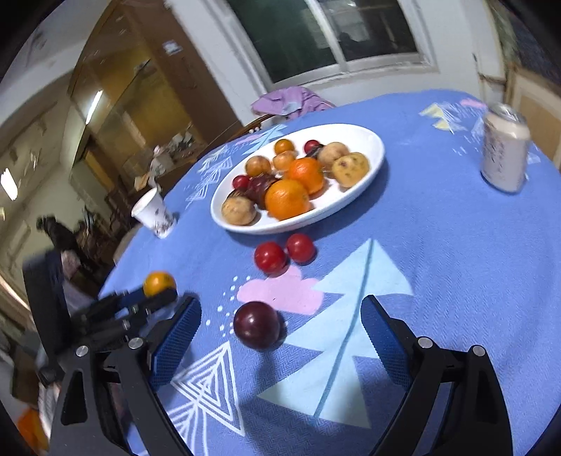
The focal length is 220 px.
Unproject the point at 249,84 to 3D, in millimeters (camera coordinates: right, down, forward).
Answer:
(-217, -1030, 1161)

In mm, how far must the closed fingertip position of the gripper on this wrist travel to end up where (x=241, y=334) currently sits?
56

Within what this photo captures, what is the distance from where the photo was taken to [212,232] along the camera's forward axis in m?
0.324

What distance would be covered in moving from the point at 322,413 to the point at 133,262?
1.487ft

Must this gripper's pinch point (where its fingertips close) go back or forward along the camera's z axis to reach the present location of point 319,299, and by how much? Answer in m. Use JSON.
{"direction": "forward", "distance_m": 0.049}

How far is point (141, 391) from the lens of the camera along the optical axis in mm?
44

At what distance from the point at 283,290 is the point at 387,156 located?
9.26 inches

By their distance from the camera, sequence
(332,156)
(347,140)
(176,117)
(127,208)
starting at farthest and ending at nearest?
(127,208), (176,117), (347,140), (332,156)

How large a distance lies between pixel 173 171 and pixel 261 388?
1354mm

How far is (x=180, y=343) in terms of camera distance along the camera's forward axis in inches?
3.33

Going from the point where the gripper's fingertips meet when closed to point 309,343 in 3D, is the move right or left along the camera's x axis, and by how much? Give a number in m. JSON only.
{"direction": "right", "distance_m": 0.021}

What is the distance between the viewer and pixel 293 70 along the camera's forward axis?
3.743ft

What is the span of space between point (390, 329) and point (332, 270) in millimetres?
113

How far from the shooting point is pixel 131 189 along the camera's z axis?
62.75 inches

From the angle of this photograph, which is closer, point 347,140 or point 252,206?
point 252,206

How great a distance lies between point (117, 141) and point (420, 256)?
6.795ft

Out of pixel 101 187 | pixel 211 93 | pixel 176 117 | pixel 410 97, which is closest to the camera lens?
pixel 410 97

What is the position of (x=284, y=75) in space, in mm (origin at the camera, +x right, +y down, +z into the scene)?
(19, -1140, 1185)

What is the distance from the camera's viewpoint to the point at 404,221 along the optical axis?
0.622 ft

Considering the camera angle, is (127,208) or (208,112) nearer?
(208,112)

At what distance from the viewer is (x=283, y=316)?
181 millimetres

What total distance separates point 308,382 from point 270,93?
1.256m

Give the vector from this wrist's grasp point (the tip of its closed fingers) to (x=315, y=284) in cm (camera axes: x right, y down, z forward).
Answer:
(2.9, 0.4, 6.1)

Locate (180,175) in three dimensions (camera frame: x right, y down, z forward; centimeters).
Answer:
(-62.7, -39.5, 118.8)

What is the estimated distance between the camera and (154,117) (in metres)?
1.092

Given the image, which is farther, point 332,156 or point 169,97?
point 169,97

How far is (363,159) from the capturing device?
208mm
